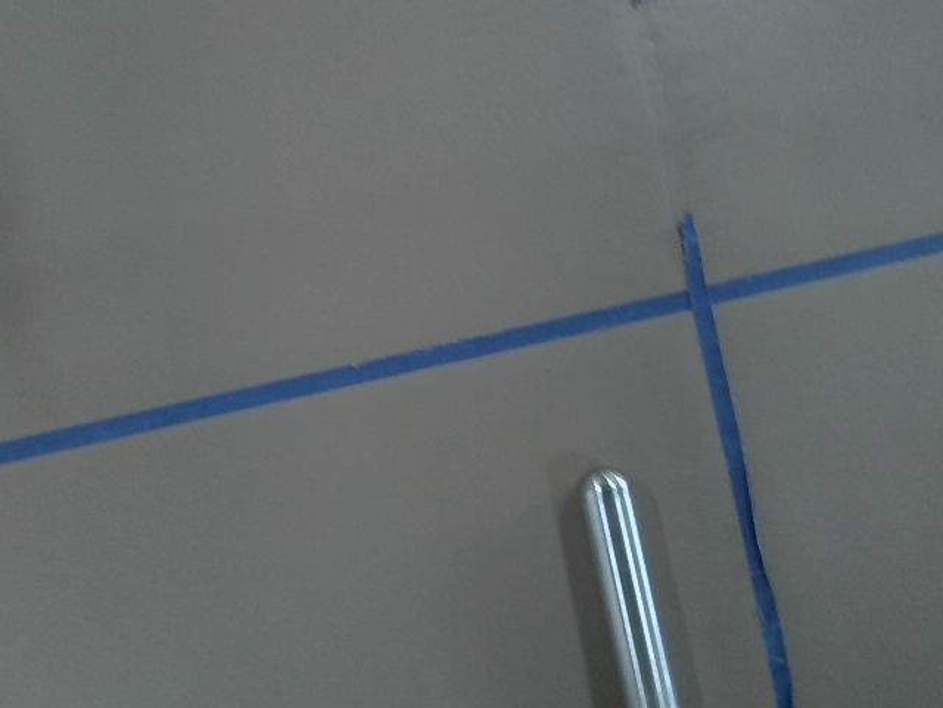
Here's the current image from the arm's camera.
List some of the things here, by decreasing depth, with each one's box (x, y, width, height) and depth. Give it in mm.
blue tape strip: [709, 233, 234, 71], 319 mm
blue tape strip: [679, 215, 114, 493], 316 mm
silver metal rod: [583, 469, 96, 239], 316 mm
blue tape strip: [0, 292, 688, 173], 292 mm

